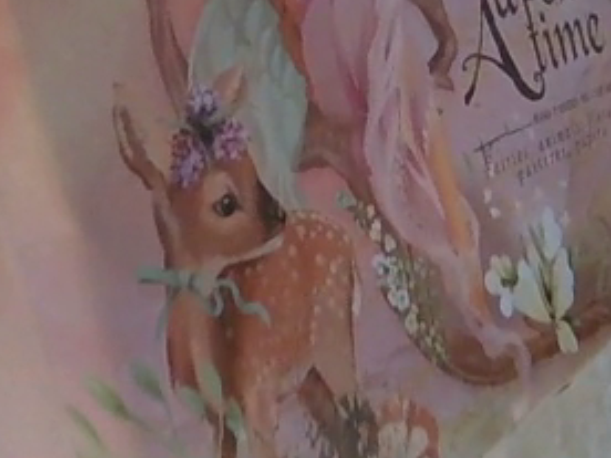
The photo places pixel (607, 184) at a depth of 9.4 inches.
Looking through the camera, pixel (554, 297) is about 8.3 inches away.
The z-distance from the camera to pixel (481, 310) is 7.3 inches.
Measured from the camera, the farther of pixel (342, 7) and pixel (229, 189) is pixel (342, 7).
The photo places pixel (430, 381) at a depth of 6.7 inches.
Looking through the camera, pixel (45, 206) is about 4.4 inches away.
